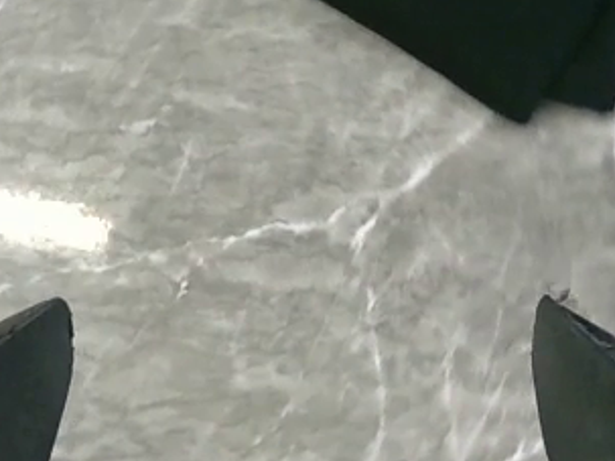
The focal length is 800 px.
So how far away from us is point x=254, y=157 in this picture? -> The camera is 39.9 centimetres from point x=254, y=157.
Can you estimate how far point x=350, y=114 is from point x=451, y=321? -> Somewhere around 11.5 centimetres.
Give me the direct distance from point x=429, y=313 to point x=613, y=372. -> They're about 28.6 centimetres apart.
